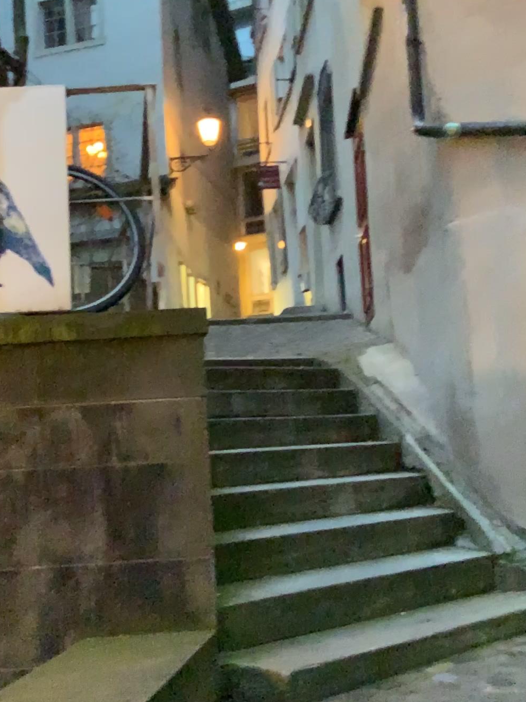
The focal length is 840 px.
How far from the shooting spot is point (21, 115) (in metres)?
3.38

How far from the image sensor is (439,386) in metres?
4.87

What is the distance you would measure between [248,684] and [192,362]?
1.18 meters

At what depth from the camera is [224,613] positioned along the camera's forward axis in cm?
323

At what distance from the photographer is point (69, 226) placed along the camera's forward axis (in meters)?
3.38

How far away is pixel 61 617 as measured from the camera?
305 centimetres

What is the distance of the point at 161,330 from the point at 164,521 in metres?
0.71

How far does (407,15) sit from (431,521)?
2.82 meters

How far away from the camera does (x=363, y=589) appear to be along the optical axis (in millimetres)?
3593

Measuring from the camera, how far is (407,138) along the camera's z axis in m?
4.94

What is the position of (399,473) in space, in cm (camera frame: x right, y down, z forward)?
(76, 68, 461)

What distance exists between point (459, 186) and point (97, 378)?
2.45 metres

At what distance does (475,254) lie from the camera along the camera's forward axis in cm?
447

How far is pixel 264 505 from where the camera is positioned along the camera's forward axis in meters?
4.05

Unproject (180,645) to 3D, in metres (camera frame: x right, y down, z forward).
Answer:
(-0.27, 0.96, 2.71)

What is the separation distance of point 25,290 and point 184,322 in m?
0.63

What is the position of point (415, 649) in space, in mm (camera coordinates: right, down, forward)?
(591, 1154, 3174)

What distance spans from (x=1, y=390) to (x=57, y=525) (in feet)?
1.79
